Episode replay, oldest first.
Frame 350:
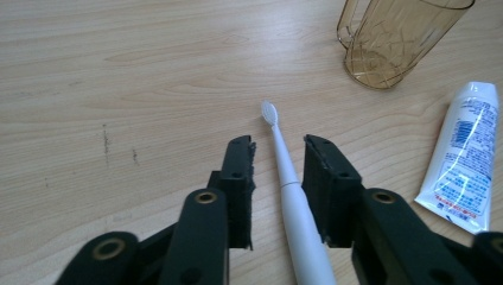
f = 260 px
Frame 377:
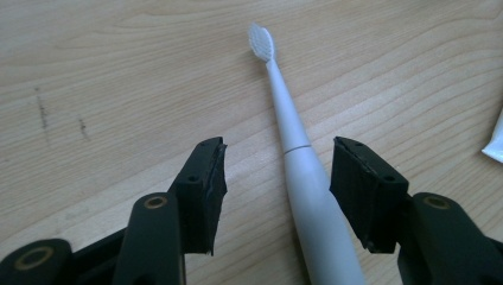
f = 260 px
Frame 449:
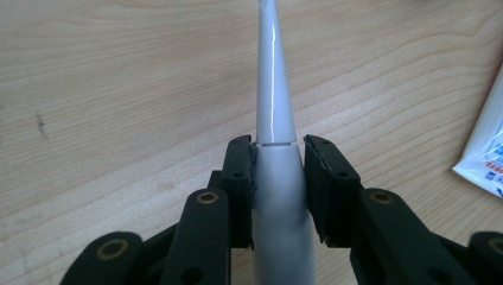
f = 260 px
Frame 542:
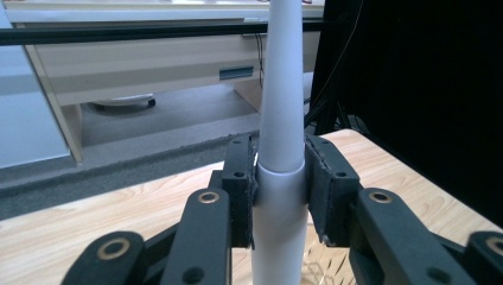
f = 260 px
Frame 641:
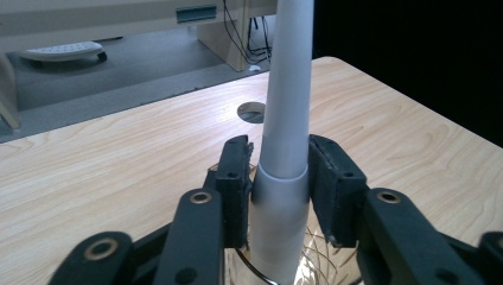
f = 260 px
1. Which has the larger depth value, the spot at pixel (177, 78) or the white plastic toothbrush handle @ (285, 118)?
The spot at pixel (177, 78) is further away.
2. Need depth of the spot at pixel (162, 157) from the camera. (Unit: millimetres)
283 mm, roughly.
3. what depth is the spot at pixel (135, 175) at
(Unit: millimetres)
The depth is 262 mm.
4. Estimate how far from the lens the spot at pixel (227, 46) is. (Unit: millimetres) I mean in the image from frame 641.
Roughly 1559 mm.
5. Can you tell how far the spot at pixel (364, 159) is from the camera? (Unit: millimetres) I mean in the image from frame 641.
306 mm from the camera.
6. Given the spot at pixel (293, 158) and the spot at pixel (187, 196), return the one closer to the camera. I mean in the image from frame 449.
I'd say the spot at pixel (293, 158).
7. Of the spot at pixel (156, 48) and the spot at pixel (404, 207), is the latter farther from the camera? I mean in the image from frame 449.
no
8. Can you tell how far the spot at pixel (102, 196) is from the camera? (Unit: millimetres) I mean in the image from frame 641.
Estimated at 241 mm.
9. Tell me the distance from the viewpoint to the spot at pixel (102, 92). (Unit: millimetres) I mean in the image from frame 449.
It's about 151 mm away.
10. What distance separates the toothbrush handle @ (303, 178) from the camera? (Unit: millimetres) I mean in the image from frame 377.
It's about 132 mm away.
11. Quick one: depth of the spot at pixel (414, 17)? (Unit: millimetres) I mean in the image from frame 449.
About 185 mm from the camera.
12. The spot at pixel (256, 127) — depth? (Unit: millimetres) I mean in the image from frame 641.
Looks like 332 mm.
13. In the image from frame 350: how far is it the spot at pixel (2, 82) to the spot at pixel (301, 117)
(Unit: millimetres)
They're about 276 mm apart.
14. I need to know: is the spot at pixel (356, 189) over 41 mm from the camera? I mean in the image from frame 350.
yes
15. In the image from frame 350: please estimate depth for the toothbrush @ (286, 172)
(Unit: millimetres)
I'd say 207 mm.
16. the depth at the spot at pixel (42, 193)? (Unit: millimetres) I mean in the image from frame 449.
Around 134 mm.
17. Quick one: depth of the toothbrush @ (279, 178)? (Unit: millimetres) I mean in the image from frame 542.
Close to 90 mm.
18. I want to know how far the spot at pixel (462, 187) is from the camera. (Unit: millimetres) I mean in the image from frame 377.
Looks like 150 mm.
